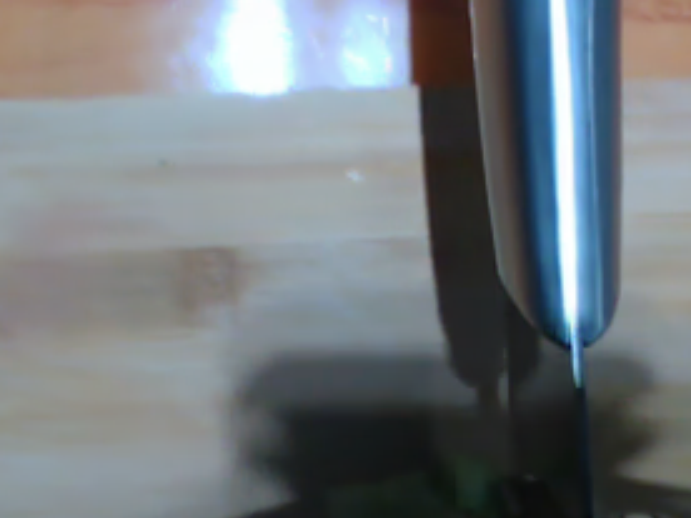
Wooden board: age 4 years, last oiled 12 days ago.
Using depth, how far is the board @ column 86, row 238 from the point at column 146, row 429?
~0.046 meters
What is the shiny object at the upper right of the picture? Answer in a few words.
A metal knife handle
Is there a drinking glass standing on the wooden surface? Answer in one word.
No
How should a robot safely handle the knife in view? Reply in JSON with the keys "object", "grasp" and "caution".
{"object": "knife", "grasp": "hold it firmly by the metal handle", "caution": "keep the sharp edge away from people and the gripper"}
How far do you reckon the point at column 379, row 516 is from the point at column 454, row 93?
~0.101 meters
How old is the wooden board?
The wooden board is 4 years old.
